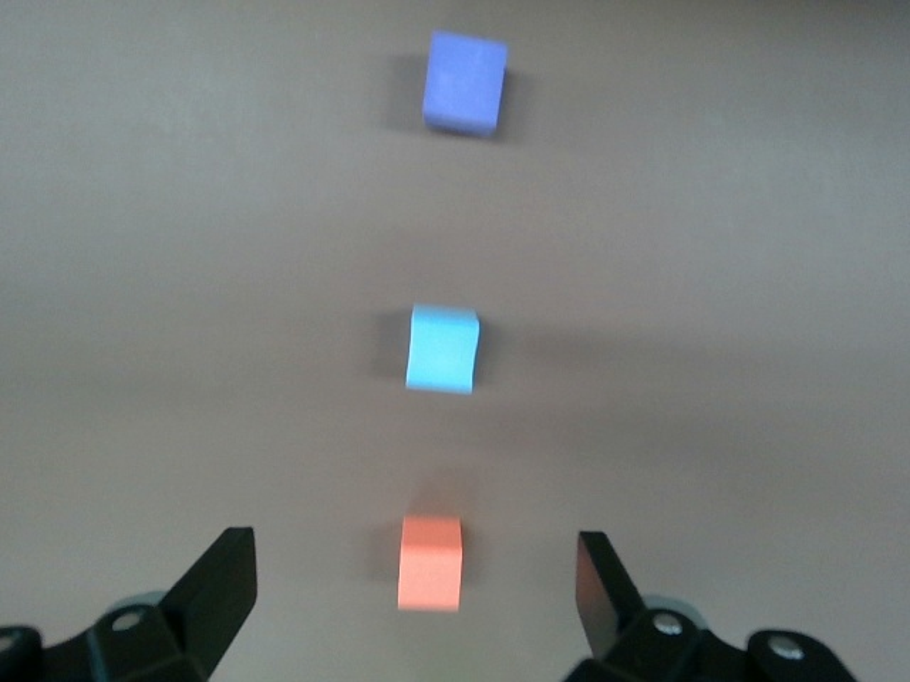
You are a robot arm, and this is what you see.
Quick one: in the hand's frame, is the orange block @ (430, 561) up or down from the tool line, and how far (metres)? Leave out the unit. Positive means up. -0.195
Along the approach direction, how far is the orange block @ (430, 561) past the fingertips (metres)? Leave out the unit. 0.350
